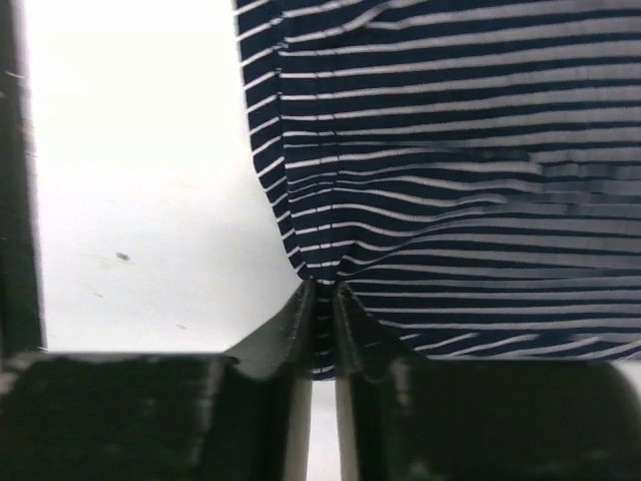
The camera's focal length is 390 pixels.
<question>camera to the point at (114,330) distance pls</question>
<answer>In this image, the depth of the point at (114,330) is roughly 16cm.</answer>
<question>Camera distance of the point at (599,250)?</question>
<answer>The photo places the point at (599,250) at a depth of 15cm.</answer>
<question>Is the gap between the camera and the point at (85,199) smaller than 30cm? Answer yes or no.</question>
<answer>Yes</answer>
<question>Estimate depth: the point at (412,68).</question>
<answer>The z-distance from the camera to the point at (412,68) is 13cm.</answer>
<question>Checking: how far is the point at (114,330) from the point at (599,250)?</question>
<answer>The distance separating the point at (114,330) and the point at (599,250) is roughly 20cm.</answer>
